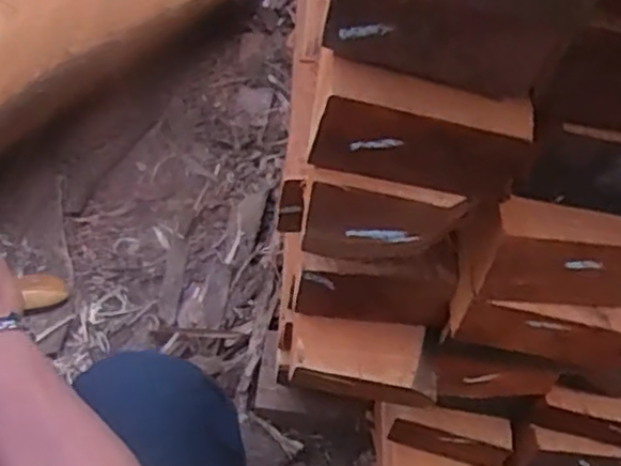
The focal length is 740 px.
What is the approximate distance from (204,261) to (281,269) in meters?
0.133

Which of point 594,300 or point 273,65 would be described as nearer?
point 594,300

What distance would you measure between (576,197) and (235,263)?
2.354ft

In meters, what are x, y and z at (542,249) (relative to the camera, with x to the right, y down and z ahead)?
(0.153, 0.011, 0.495)

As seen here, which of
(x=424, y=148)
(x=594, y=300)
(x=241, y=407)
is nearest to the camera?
(x=424, y=148)

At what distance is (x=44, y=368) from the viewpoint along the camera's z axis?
45.8 centimetres

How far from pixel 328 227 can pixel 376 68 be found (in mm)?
110

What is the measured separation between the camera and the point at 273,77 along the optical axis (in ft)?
4.681

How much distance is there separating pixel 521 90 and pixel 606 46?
0.050 m

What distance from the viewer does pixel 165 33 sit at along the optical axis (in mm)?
1315

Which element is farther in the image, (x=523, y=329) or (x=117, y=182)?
(x=117, y=182)

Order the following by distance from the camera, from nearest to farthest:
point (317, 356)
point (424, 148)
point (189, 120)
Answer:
point (424, 148), point (317, 356), point (189, 120)

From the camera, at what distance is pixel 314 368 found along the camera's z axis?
0.606 metres

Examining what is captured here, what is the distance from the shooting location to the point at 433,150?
1.457 feet

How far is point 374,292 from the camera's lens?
603mm

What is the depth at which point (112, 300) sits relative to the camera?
1.115 m

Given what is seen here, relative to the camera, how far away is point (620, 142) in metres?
0.461

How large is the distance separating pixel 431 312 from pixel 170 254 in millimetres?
636

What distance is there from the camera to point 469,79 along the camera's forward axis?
0.428 metres

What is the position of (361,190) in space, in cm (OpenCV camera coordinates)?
(3.2, -2.7, 46.6)

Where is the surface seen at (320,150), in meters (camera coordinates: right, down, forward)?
(0.006, -0.051, 0.455)

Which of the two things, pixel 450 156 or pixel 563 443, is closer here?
pixel 450 156

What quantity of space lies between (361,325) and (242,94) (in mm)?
855
